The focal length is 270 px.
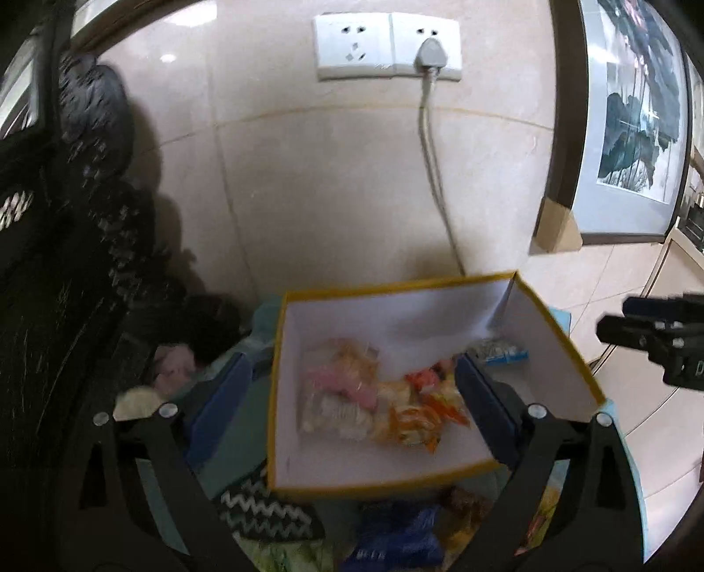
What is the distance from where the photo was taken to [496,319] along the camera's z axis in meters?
0.385

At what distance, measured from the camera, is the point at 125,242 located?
24.6 cm

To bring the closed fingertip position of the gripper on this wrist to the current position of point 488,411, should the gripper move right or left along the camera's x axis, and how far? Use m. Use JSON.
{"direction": "right", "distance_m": 0.049}

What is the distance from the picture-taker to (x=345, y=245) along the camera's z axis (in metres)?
0.376

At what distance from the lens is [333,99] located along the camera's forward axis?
0.257 meters

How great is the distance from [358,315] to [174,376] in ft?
1.008

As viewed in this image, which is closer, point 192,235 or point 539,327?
point 539,327

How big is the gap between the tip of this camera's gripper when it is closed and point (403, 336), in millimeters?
266

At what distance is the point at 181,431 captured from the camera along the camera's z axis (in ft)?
0.206

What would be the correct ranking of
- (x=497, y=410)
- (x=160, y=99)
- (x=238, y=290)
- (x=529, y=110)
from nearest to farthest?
(x=497, y=410)
(x=160, y=99)
(x=529, y=110)
(x=238, y=290)

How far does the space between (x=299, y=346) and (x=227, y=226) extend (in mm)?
192

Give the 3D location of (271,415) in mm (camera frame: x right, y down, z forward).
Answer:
(-67, 113, 201)

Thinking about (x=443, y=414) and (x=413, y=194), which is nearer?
(x=443, y=414)

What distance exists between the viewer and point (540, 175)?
32.1cm

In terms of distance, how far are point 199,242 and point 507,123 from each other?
46.8 cm

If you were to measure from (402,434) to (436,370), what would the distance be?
10.6 cm

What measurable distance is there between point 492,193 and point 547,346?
0.226 meters

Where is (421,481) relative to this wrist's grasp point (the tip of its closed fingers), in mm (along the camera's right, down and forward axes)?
(51, 110, 19)

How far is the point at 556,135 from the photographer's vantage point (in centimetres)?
27.5

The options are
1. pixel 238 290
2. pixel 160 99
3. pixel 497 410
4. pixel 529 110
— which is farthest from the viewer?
pixel 238 290

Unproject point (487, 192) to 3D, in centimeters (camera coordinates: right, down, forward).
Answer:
(19.5, -12.6, 33.9)

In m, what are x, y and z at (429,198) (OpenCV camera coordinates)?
(0.105, -0.110, 0.342)

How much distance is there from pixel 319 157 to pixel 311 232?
10.4 cm

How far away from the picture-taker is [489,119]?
0.274 metres

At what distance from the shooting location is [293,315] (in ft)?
1.111

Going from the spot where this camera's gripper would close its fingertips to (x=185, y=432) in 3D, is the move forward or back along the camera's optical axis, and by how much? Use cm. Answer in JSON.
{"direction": "back", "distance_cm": 6.8}

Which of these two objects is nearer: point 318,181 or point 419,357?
point 318,181
